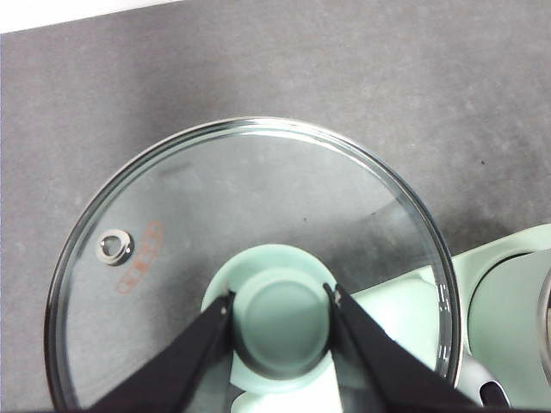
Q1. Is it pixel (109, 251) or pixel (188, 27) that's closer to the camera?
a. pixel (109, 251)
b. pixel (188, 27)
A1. a. pixel (109, 251)

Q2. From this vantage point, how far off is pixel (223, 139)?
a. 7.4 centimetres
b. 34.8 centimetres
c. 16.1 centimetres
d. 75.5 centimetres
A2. c. 16.1 centimetres

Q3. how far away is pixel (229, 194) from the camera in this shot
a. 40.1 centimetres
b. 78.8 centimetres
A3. a. 40.1 centimetres

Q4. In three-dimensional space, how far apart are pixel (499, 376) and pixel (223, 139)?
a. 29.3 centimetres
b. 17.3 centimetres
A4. a. 29.3 centimetres

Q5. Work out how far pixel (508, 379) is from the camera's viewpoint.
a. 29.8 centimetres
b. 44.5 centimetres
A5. a. 29.8 centimetres

